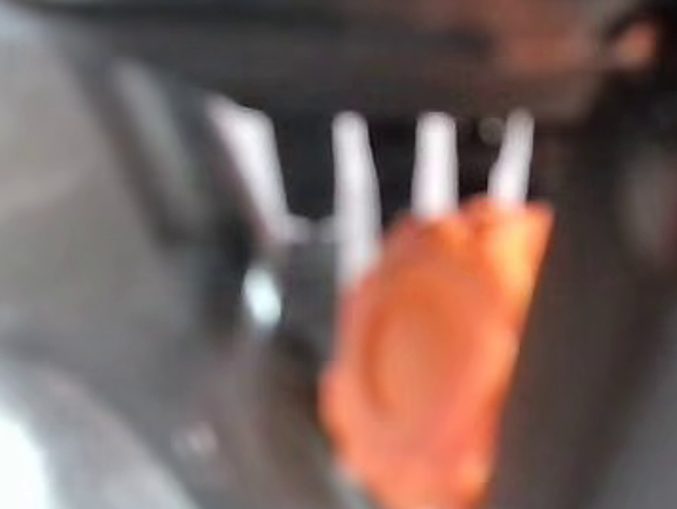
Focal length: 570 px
- camera-to-point (564, 420) distance (inches): 2
- real distance point (471, 230) to point (406, 143) (inches): 1
- camera-to-point (579, 441) distance (inches): 2
- depth reading for point (421, 310) (inches): 5
- spatial distance point (421, 310) to point (190, 25) (inches): 3
- lens-to-point (363, 475) distance (inches): 5
- point (471, 230) distance to camera (inches): 5
